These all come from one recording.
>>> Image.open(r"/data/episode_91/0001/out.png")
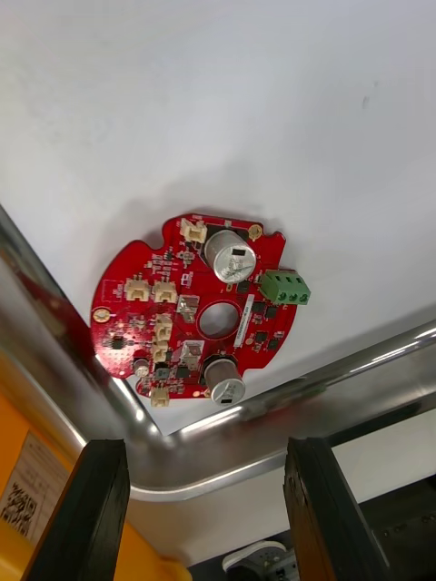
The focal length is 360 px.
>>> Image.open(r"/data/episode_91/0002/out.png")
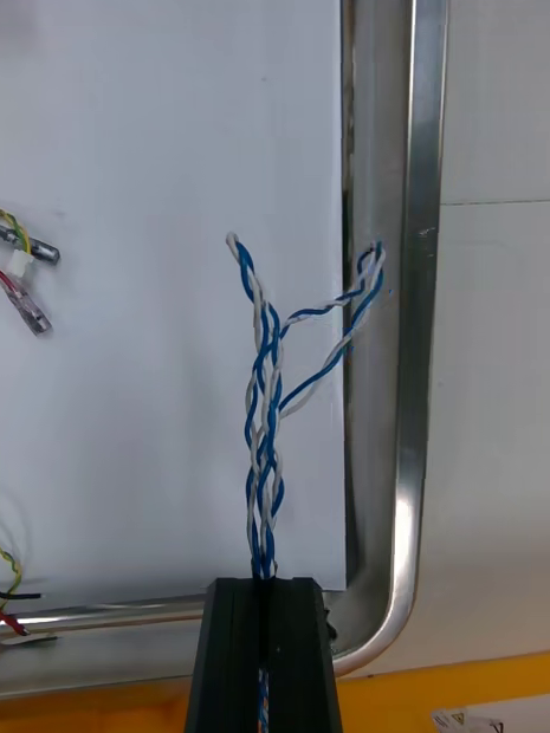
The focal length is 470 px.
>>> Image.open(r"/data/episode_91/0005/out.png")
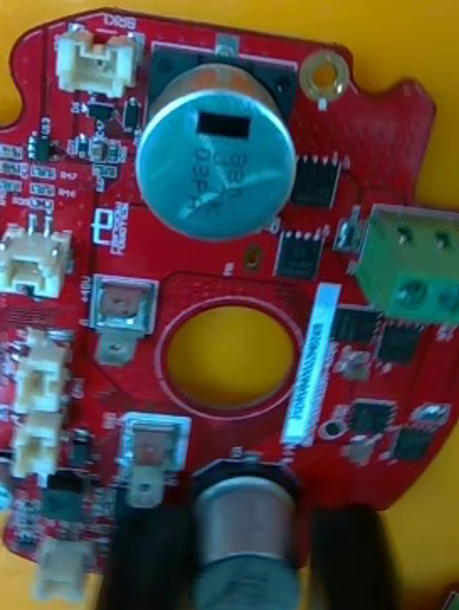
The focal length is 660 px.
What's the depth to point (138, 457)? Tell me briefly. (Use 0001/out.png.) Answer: 17.9 cm.
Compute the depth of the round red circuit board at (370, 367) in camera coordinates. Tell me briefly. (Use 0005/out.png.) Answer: 9.8 cm.
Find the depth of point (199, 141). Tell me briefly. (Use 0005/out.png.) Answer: Roughly 6.3 cm from the viewpoint.
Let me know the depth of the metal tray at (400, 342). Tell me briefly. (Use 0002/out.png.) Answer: Roughly 15.2 cm.
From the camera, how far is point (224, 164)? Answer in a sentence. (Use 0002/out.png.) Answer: That's 15.9 cm.
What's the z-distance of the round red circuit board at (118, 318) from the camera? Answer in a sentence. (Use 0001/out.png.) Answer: The camera is 14.3 cm from the round red circuit board at (118, 318).
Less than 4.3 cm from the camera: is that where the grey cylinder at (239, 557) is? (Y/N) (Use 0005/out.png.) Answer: N
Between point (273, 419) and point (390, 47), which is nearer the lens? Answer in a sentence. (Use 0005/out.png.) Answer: Point (390, 47) is in front.
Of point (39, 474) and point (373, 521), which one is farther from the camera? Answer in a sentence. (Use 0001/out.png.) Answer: Point (373, 521) is the more distant one.
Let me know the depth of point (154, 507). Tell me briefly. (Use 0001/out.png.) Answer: Looks like 22.3 cm.
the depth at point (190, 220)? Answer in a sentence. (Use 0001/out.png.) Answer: The depth is 13.2 cm.
